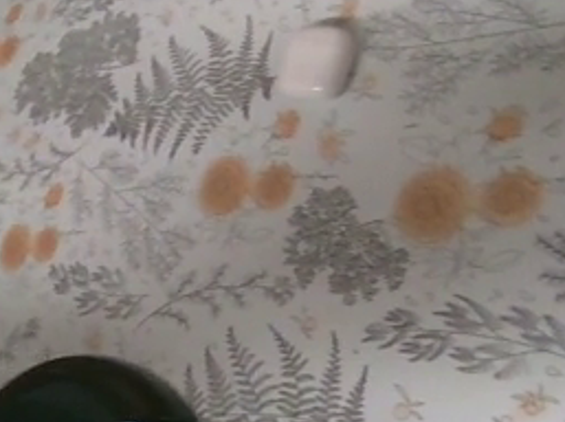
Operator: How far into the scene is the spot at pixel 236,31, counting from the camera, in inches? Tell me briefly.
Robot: From the viewpoint of this photo, the spot at pixel 236,31 is 22.9 in away.
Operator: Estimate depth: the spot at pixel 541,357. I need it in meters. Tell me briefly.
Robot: The camera is separated from the spot at pixel 541,357 by 0.397 m.
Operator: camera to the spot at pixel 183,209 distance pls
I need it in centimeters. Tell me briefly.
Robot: From where the picture was taken, the spot at pixel 183,209 is about 56.3 cm away.
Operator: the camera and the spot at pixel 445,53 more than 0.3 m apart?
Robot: yes
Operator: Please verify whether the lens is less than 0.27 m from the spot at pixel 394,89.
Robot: no
